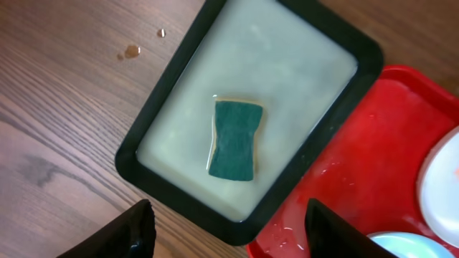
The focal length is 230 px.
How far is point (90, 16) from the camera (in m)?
0.275
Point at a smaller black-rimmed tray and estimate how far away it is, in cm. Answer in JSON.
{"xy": [237, 233], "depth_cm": 28.7}
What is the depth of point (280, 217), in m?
0.303
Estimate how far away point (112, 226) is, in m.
0.070
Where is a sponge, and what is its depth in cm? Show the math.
Position in the image: (238, 114)
Edge pixels: (232, 180), (239, 101)
Apparent size = sqrt((239 - 232)^2 + (180 - 101)^2) = 79 px
Physical size: about 8.9 cm
Depth = focal length * physical size / apparent size = 230 * 8.9 / 79 = 25.9 cm
